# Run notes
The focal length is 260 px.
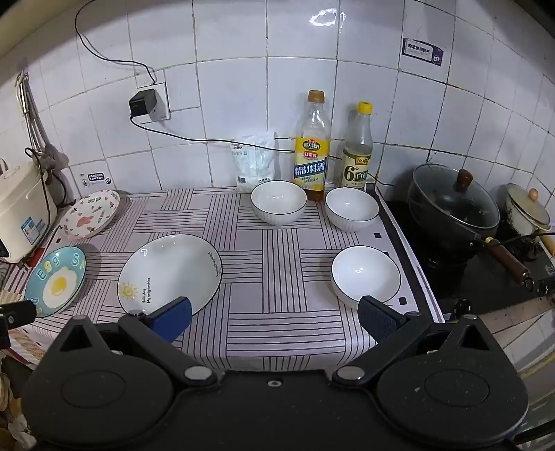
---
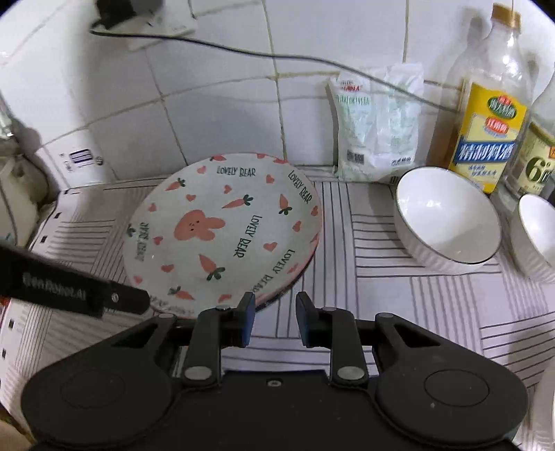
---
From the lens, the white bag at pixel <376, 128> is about twenty-four centimetres away.
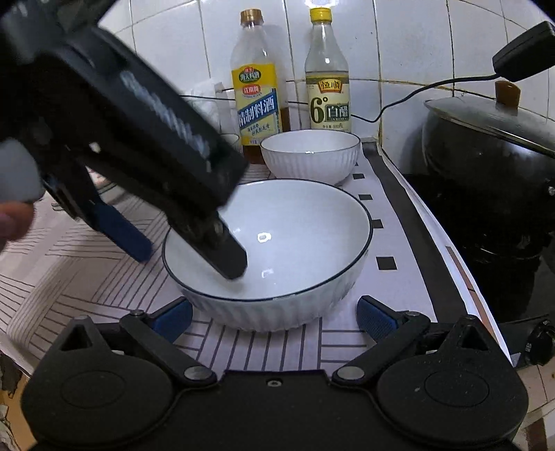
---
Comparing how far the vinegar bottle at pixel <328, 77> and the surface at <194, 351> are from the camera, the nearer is the surface at <194, 351>.
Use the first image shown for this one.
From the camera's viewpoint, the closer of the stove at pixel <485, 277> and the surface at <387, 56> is the surface at <387, 56>.
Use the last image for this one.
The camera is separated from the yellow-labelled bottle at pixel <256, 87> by thirty-two centimetres.
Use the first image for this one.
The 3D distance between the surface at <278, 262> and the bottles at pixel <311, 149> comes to twenty-four centimetres.
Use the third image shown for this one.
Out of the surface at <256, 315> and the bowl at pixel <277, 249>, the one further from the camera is the bowl at pixel <277, 249>.
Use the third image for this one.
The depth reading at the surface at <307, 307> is ten centimetres.
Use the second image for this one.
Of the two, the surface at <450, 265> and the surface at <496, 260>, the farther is the surface at <496, 260>.
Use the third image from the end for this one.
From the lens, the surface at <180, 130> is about fifty-five centimetres away.
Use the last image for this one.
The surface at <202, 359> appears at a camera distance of thirteen centimetres.
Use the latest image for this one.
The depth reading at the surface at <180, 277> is twelve centimetres.
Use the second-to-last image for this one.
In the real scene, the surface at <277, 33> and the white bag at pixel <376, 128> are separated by fifteen centimetres, point to point.
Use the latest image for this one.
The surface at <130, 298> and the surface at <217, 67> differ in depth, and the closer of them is the surface at <130, 298>.
